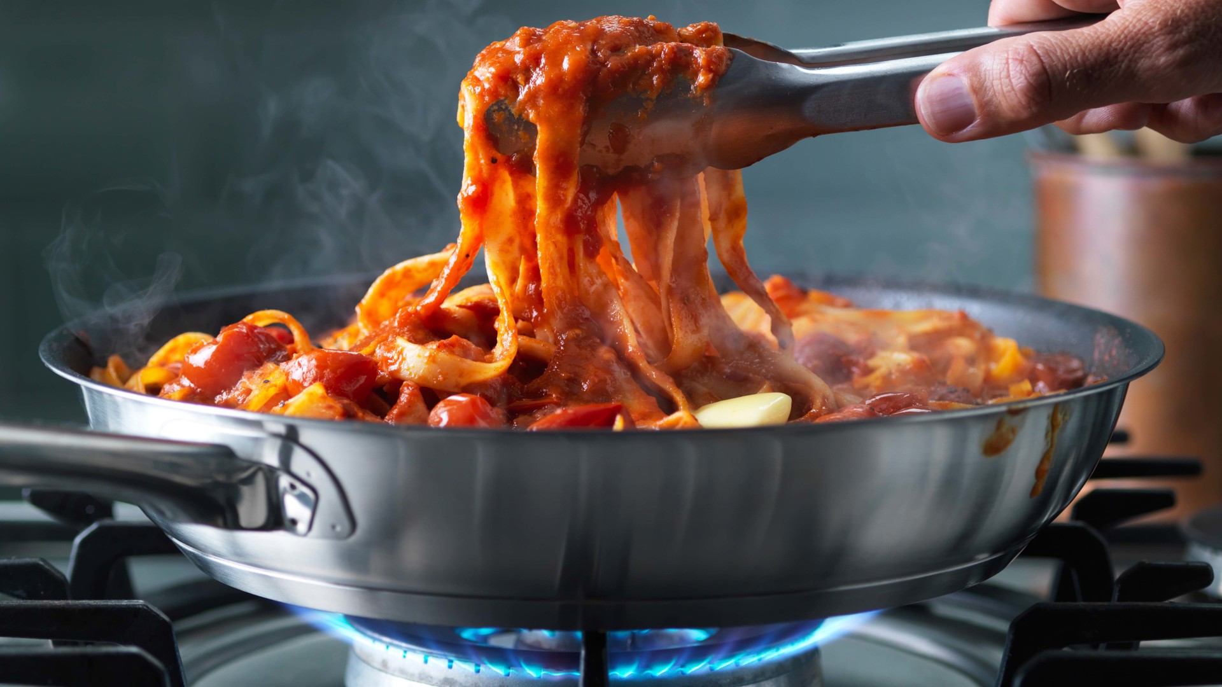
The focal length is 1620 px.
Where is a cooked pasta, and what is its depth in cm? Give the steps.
Location: (592, 289)
Edges: (107, 362), (1075, 362)
Size in pixels = 1075 − 107 = 968 px
True size ≈ 25.4 cm
Distance from the camera = focal length × true size ÷ size in pixels = 1620 × 25.4 ÷ 968 = 42.5 cm
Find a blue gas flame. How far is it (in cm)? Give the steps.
Location: (617, 660)
Edges: (294, 611), (871, 616)
Size in pixels = √((871 − 294)² + (616 − 611)²) = 577 px
True size ≈ 13.5 cm
Distance from the camera = focal length × true size ÷ size in pixels = 1620 × 13.5 ÷ 577 = 37.9 cm
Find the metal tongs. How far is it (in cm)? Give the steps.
Location: (769, 103)
Edges: (505, 152), (1101, 15)
Size in pixels = √((1101 − 505)² + (152 − 15)²) = 612 px
True size ≈ 14.9 cm
Distance from the camera = focal length × true size ÷ size in pixels = 1620 × 14.9 ÷ 612 = 39.4 cm
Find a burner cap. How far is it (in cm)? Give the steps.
Location: (565, 654)
Edges: (352, 654), (814, 654)
Size in pixels = 814 − 352 = 462 px
True size ≈ 10.8 cm
Distance from the camera = focal length × true size ÷ size in pixels = 1620 × 10.8 ÷ 462 = 37.9 cm
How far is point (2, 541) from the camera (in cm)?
47.6
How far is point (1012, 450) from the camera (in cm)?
34.7
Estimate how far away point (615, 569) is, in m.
0.332
